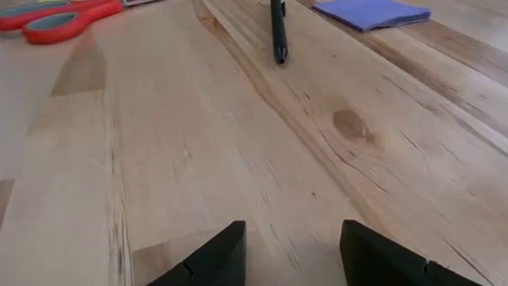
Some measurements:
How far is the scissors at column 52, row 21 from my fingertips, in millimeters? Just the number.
275

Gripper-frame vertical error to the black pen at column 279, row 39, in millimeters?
up 69

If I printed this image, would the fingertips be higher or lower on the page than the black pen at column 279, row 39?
lower

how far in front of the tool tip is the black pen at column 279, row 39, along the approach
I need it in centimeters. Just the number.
15.5

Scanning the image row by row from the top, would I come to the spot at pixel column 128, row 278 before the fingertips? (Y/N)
N

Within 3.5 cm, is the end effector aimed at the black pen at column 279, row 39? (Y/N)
N

